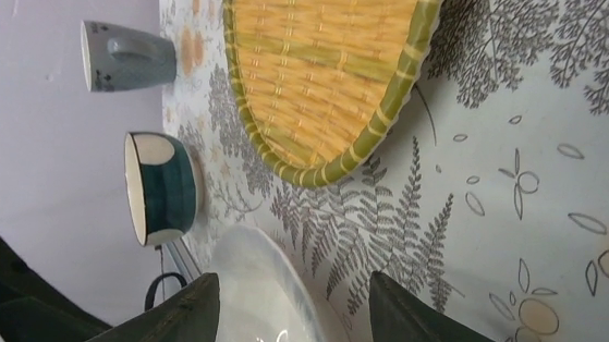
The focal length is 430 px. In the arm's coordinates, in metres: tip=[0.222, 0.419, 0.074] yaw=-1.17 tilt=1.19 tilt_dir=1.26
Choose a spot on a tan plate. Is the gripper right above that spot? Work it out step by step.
Tan plate: pixel (327, 39)
Where the gripper would land: (417, 261)
Offset right in the image: about -0.053 m
Offset up in the image: about 0.093 m
Image right, in the arm's axes = (cos(yaw), sin(yaw)) = (cos(-1.17), sin(-1.17)) = (0.390, -0.921)
Image up, in the arm's axes = (-sin(yaw), cos(yaw)) = (0.921, 0.390)
Move = offset right * image right + offset up * image up = -0.053 * (0.390, -0.921) + 0.093 * (0.921, 0.390) = (0.065, 0.085) m
Goal = tip + move = (0.222, 0.419) + (0.065, 0.085) = (0.287, 0.504) m
Distance to move = sqrt(0.065^2 + 0.085^2) = 0.107 m
Lined up (within 0.02 m)? 0.107 >= 0.02, so no
